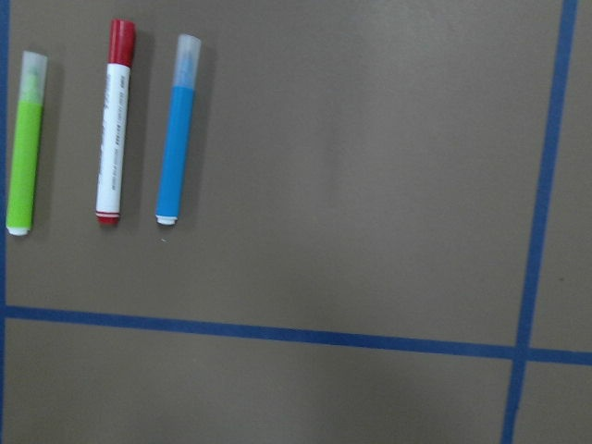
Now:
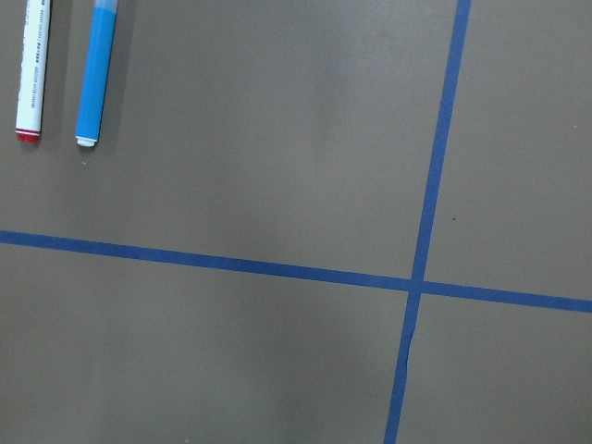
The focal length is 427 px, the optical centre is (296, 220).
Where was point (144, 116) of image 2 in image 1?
[224, 190]
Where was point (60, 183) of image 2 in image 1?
[141, 263]
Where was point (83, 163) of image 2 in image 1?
[164, 241]
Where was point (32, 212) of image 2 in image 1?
[113, 293]
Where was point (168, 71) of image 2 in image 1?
[247, 144]
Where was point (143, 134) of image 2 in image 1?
[223, 209]
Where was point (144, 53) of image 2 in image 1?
[222, 127]
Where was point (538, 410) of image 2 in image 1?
out of view
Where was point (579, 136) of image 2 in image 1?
out of view
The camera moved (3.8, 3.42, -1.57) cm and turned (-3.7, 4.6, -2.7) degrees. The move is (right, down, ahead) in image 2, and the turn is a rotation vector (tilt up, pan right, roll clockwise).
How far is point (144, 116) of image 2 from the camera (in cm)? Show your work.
Match in image 1: (224, 190)
Lens distortion: small
With the camera's turn undone = (224, 190) rotated by (3.7, -4.6, 2.7) degrees = (190, 157)
Disparity in x = 190 - 144 = 46 px
Pixels from centre = 190 - 296 = -106 px
Depth = (focal length * move right - pixels from centre * move ahead) / disparity = (427 * 3.8 - (-106) * (-1.57)) / 46 = (1622.6 - 166.42) / 46 = 1456.18 / 46 = 31.7 cm
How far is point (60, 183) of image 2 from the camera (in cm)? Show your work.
Match in image 1: (141, 263)
Lens distortion: small
With the camera's turn undone = (141, 263) rotated by (3.7, -4.6, 2.7) degrees = (100, 228)
Disparity in y = 228 - 183 = 45 px
Pixels from centre = 228 - 220 = 8 px
Depth = (focal length * move down - pixels from centre * move ahead) / disparity = (427 * 3.42 - 8 * (-1.57)) / 45 = (1460.34 - (-12.56)) / 45 = 1472.9 / 45 = 32.7 cm
